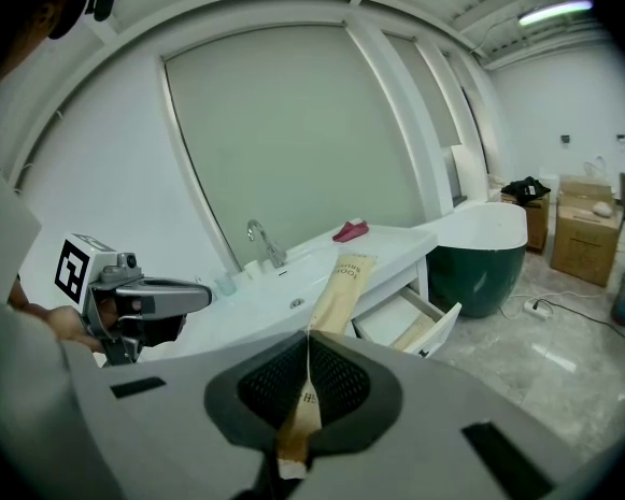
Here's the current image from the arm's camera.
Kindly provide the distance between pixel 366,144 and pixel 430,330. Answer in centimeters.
121.2 cm
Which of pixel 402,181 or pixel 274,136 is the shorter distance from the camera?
pixel 274,136
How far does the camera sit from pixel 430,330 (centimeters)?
35.2 cm
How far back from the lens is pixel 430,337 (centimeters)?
34.2 cm
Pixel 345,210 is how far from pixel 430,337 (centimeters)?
90.4 cm
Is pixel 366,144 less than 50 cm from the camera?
nope
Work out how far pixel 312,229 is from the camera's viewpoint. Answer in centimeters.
104.7 cm
